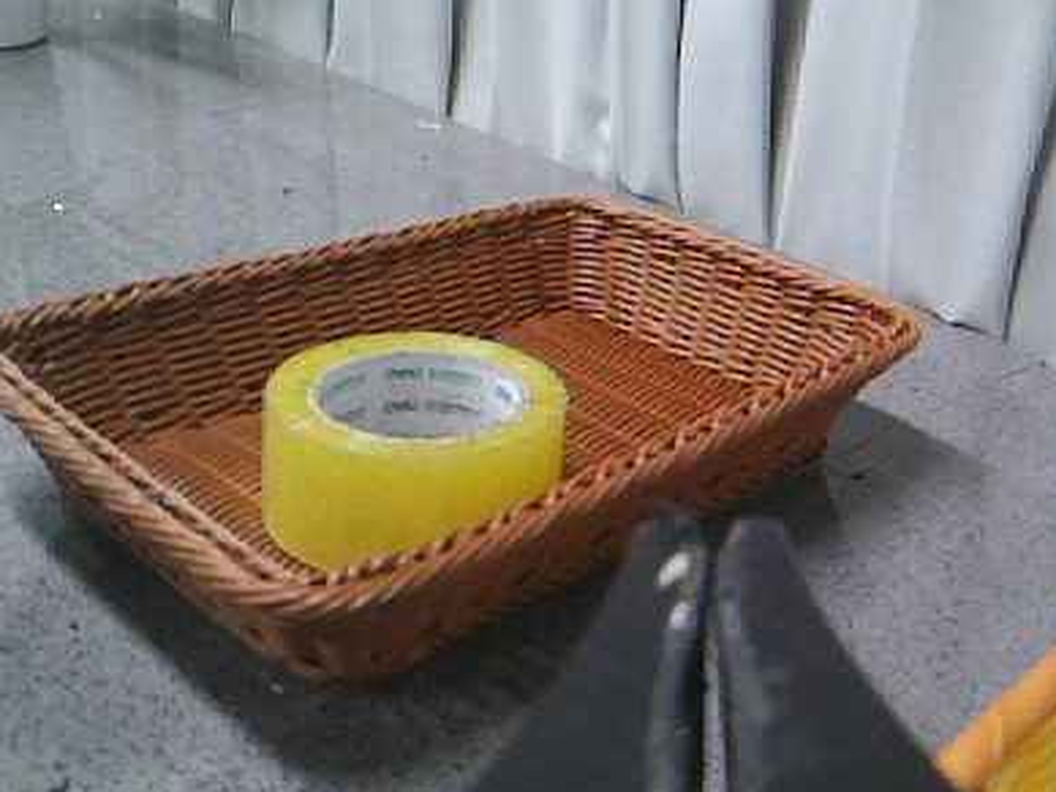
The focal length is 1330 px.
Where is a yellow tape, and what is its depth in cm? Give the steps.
Location: (434, 458)
Endpoints: (265, 472), (566, 397)
Size in the image = sqrt((566 - 265)**2 + (472 - 397)**2) = 310 px
Actual size ~ 10.9 cm
Depth = focal length * actual size / size in the image = 1330 * 10.9 / 310 = 46.8 cm
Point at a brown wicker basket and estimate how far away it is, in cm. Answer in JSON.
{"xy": [711, 360], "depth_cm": 66.2}
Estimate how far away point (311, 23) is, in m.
1.208
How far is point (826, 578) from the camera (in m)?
0.522
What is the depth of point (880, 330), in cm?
59.6
